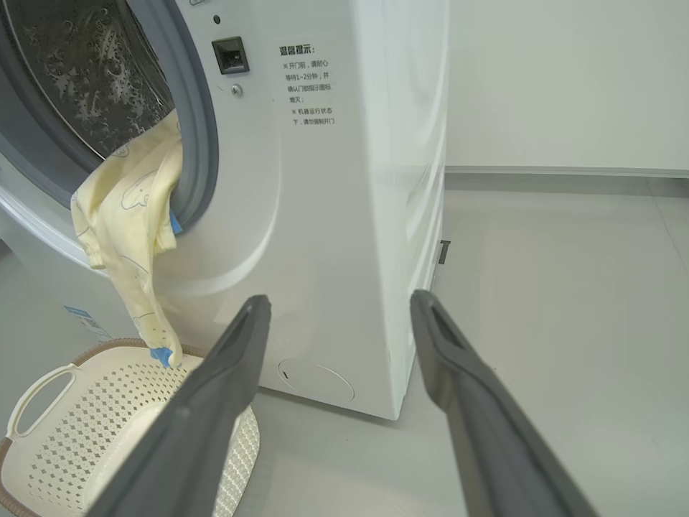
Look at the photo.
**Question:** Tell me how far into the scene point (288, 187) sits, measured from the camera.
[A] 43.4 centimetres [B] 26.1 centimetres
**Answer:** B

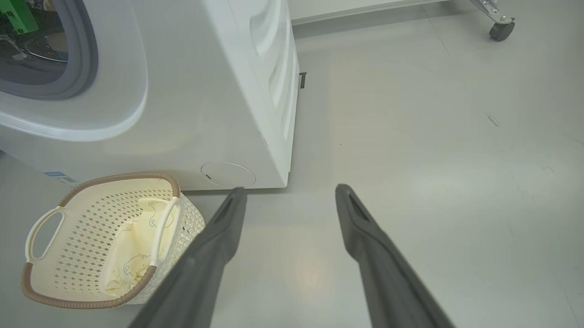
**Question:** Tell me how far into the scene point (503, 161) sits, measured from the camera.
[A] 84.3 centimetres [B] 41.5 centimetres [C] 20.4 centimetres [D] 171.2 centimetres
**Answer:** B

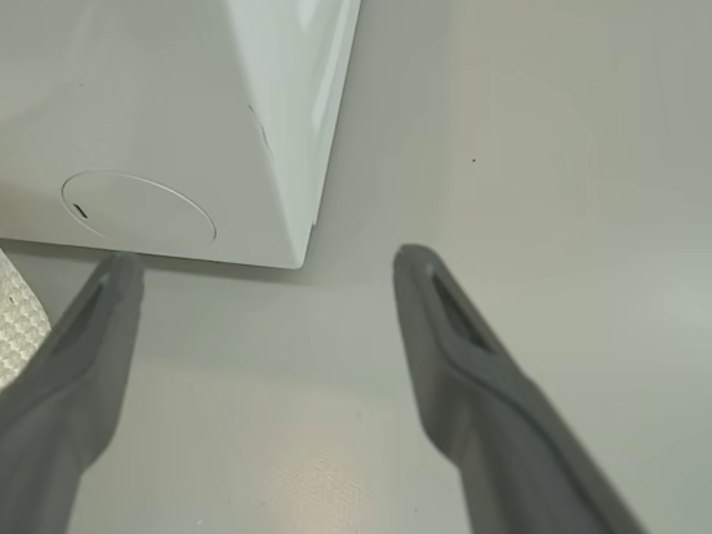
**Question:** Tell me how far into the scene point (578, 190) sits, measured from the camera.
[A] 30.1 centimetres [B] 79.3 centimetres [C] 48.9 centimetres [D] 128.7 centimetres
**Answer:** C

